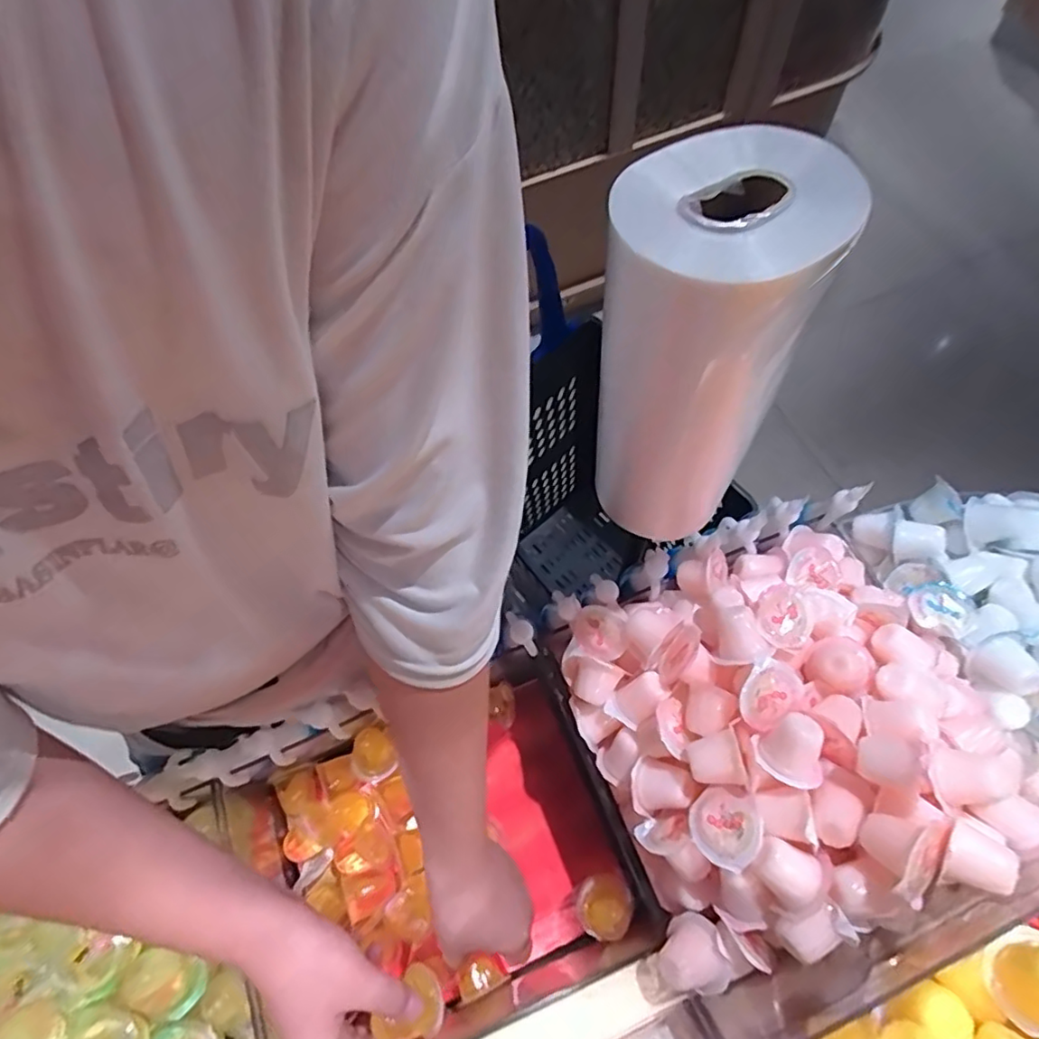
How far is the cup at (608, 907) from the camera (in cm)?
49.1
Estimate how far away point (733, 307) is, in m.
0.319
